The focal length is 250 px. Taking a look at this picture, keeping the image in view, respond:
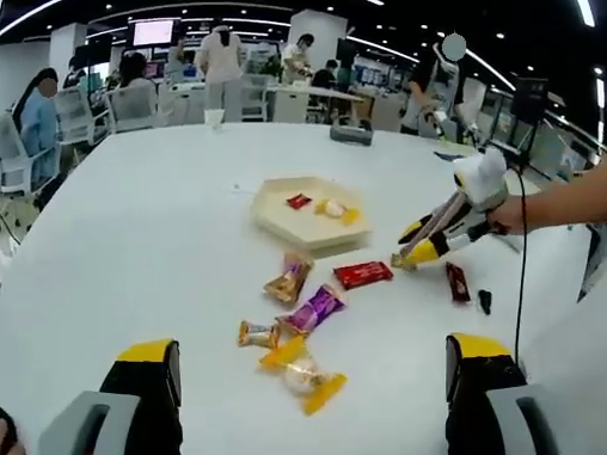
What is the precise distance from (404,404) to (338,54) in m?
4.118

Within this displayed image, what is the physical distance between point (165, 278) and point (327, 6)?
604.3 cm

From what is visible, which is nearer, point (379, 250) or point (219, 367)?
point (219, 367)

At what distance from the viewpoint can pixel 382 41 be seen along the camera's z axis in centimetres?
448.2

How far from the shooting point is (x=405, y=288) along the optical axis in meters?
0.334

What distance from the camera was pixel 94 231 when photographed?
1.088ft

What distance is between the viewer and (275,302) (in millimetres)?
292

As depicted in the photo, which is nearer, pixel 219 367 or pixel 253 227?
pixel 219 367

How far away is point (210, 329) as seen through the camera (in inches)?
9.75

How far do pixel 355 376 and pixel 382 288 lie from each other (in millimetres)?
141

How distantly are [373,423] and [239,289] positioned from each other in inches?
8.54

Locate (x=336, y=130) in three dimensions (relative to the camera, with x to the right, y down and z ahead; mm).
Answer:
(122, -360, 890)

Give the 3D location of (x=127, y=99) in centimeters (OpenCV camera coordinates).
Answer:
(-140.9, -100.5, 145.7)

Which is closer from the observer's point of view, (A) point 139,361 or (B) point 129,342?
(A) point 139,361

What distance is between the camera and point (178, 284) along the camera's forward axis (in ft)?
0.942

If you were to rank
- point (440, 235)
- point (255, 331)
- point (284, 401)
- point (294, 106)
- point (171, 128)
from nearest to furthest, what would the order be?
point (284, 401) < point (255, 331) < point (440, 235) < point (171, 128) < point (294, 106)

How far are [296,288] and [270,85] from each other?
2934 mm

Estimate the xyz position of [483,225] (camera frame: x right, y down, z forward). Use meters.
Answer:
(0.250, -0.002, 0.287)

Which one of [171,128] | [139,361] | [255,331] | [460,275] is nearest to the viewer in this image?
[139,361]

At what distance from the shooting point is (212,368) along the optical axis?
8.27 inches

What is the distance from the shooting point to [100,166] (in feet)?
1.742

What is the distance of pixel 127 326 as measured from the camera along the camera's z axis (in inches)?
8.71

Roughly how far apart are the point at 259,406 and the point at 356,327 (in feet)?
0.467
